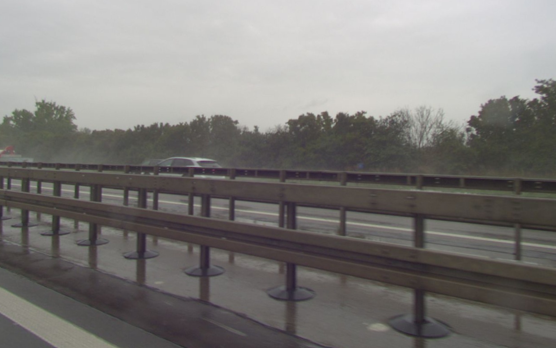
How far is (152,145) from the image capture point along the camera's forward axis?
4594 cm

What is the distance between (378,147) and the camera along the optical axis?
3040 centimetres

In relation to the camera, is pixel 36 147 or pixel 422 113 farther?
pixel 36 147

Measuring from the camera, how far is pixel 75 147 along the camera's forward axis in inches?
2140

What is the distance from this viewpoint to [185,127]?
4187cm

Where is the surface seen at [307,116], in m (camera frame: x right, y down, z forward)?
(2.16, -4.12, 32.83)

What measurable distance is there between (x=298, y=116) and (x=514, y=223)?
101ft

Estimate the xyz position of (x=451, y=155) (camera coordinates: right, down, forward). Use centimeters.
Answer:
(1031, -114, 2759)

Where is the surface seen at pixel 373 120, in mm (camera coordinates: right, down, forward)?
(6860, -3764, 32780)

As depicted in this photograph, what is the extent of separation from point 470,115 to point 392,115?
4942mm

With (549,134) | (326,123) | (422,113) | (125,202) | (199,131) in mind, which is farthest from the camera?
(199,131)

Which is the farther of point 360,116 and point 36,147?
point 36,147

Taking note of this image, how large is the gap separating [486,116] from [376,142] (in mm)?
6713

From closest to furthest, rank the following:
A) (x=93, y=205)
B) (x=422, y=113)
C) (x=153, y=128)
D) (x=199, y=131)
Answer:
1. (x=93, y=205)
2. (x=422, y=113)
3. (x=199, y=131)
4. (x=153, y=128)

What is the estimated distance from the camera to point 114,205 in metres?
12.7

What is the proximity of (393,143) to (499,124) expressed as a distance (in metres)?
6.20

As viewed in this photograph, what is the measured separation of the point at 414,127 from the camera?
31259mm

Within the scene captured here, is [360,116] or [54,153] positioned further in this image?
[54,153]

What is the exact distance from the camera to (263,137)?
123 feet

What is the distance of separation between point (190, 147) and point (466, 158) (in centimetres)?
2537

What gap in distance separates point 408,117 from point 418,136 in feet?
4.70

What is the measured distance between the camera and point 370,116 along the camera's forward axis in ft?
109

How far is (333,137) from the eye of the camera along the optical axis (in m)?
33.1
